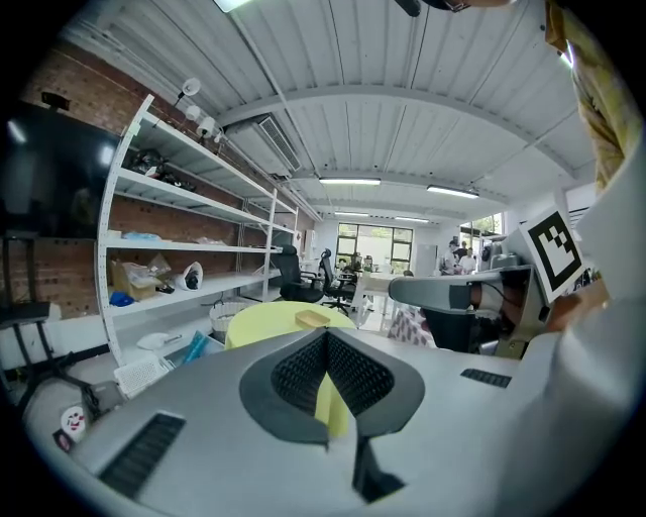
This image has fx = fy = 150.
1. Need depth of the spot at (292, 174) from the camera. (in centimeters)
334.3
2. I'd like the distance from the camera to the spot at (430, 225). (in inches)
227.6
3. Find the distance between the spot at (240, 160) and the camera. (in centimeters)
220.4
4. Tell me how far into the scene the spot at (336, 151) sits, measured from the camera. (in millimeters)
2508
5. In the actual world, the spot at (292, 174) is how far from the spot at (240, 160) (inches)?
53.5
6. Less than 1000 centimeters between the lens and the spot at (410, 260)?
yes
